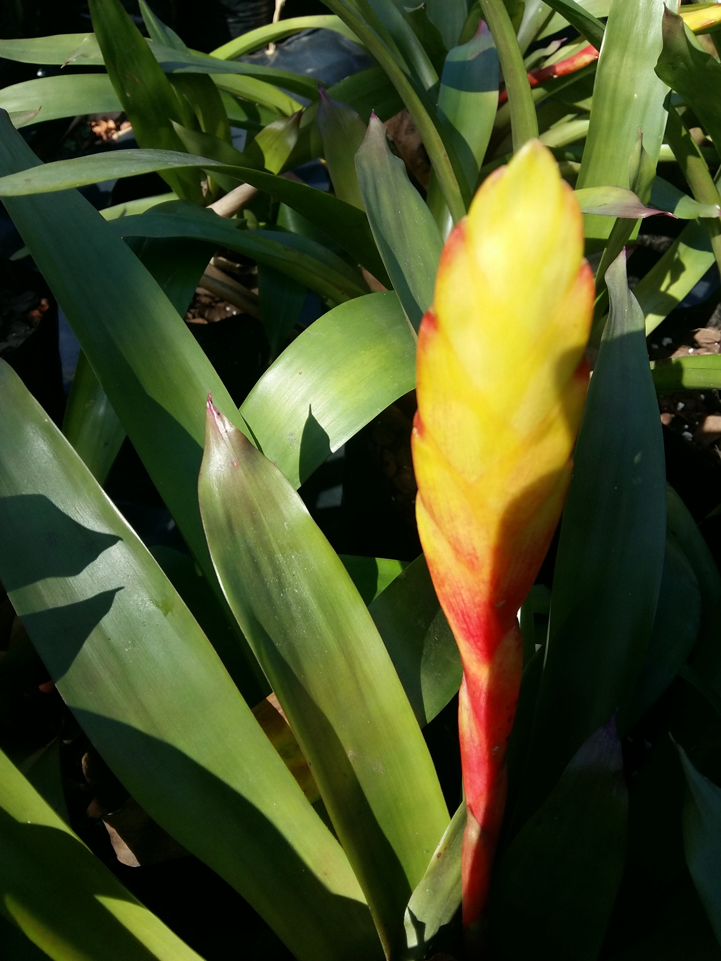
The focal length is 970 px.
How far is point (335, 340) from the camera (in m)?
0.40
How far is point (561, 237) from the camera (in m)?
0.16
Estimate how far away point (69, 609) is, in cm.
29.6
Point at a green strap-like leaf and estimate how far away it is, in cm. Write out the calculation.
Pixel: (605, 551)
Opposite edges: (520, 823), (624, 258)
Size in the image = √((624 - 520)² + (823 - 258)²) = 574 px
Real size ≈ 20.0 cm
Depth = focal length × real size / size in the image = 970 × 20.0 / 574 = 33.8 cm
